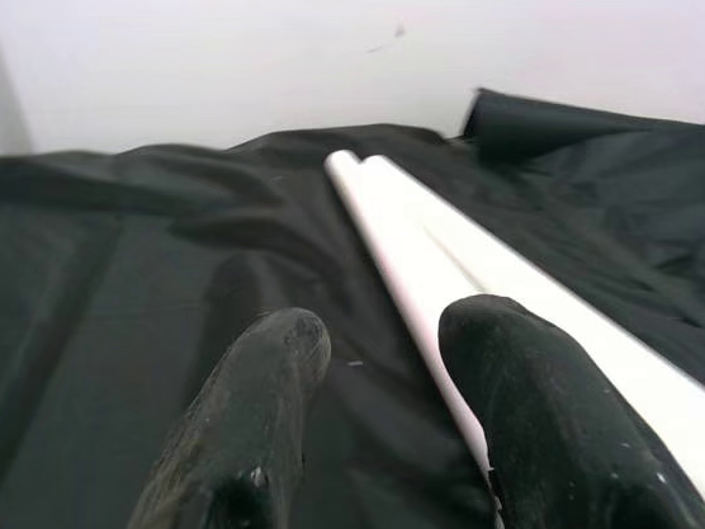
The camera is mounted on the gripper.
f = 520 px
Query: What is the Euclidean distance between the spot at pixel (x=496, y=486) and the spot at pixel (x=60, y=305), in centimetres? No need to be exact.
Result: I'd say 21 cm.
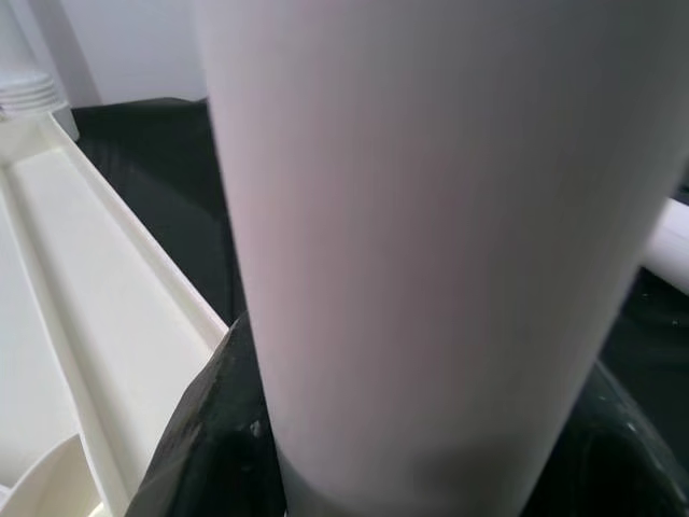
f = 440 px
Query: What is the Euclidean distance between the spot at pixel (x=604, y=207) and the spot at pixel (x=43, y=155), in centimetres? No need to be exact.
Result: I'd say 38 cm.
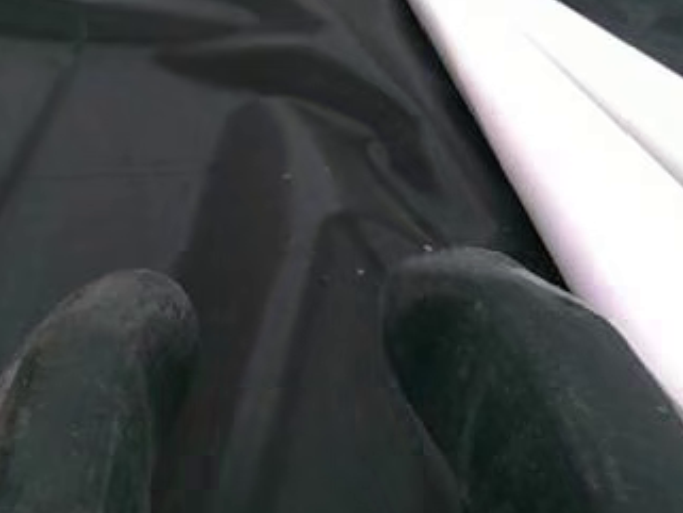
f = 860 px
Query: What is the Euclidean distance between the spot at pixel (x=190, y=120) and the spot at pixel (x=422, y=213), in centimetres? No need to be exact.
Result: I'd say 9 cm.
